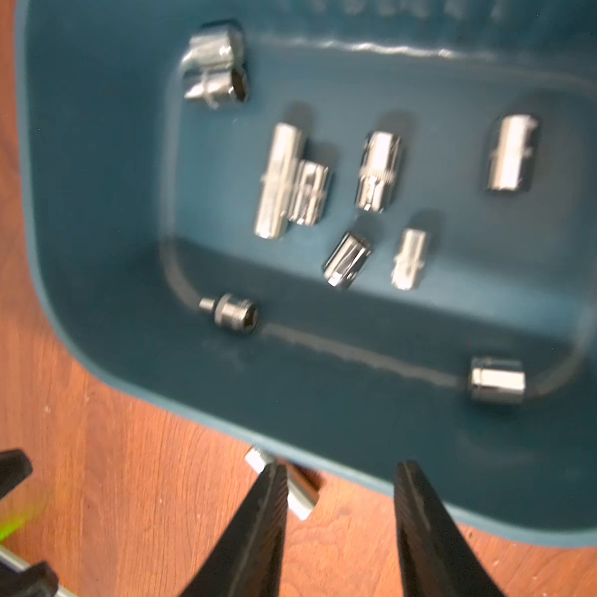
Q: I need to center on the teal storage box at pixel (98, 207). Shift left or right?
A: left
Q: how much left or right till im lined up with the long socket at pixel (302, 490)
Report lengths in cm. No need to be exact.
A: left 3
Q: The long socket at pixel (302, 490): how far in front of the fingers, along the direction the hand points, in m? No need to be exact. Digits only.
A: 0.06
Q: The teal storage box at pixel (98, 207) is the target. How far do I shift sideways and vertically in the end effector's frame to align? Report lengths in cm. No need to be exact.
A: left 12 / up 5
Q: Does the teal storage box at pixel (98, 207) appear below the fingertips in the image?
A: no
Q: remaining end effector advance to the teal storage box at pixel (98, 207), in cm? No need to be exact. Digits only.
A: 9
